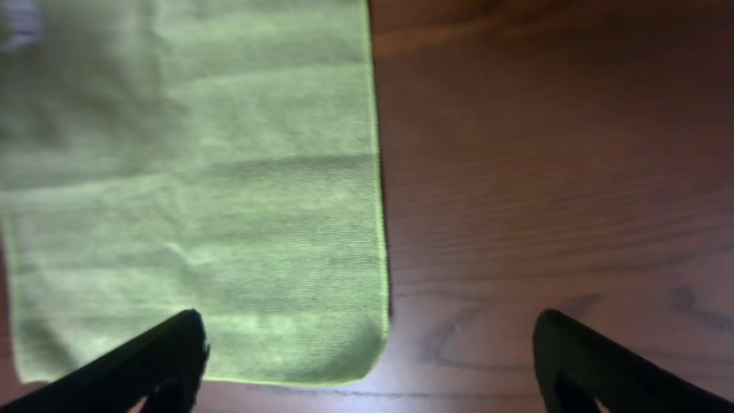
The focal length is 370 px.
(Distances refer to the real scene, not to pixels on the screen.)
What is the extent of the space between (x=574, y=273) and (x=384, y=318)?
0.135 meters

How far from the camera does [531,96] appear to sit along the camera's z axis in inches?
9.51

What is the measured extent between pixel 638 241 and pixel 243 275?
278mm

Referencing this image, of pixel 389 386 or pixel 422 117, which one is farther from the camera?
pixel 389 386

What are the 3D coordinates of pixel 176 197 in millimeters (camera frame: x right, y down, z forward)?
(-142, -5, 281)

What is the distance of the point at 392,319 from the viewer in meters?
0.273

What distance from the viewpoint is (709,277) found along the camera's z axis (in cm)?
24.2

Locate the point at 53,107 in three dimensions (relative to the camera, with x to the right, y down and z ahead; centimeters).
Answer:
(-23.9, -7.5, 28.4)

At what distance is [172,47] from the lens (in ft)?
0.875

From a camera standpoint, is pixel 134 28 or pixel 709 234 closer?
pixel 709 234

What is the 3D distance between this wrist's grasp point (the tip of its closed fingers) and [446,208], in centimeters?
17.6

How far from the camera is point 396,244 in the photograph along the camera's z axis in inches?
10.45

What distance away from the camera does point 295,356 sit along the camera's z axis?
0.940 ft

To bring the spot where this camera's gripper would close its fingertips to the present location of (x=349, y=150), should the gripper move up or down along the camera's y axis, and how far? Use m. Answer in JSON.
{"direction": "up", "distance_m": 0.073}

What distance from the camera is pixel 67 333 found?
1.016 feet

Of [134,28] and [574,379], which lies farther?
[134,28]

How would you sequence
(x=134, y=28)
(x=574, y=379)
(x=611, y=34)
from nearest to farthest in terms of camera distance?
(x=574, y=379), (x=611, y=34), (x=134, y=28)

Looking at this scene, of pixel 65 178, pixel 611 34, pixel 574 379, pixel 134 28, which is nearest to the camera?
pixel 574 379

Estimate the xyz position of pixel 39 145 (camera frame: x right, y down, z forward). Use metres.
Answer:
(-0.255, -0.047, 0.290)

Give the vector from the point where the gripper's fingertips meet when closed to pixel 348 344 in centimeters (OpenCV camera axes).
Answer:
(-1.1, 7.0, 18.5)

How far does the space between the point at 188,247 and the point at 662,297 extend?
33.9cm

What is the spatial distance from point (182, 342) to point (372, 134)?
0.195m

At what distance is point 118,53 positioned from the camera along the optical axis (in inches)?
10.71

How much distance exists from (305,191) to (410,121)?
88 mm

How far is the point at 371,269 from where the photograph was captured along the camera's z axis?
270mm

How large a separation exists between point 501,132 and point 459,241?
0.079 metres

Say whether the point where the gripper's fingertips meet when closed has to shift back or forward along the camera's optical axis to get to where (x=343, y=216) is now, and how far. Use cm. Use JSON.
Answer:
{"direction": "forward", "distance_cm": 17.3}
